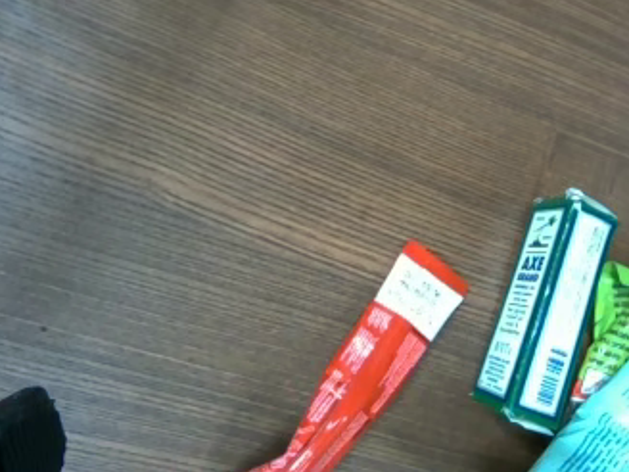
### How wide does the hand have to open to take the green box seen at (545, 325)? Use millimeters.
37 mm

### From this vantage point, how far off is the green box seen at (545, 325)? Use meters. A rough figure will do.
0.25 m

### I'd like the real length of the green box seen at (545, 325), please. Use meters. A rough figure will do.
0.10 m

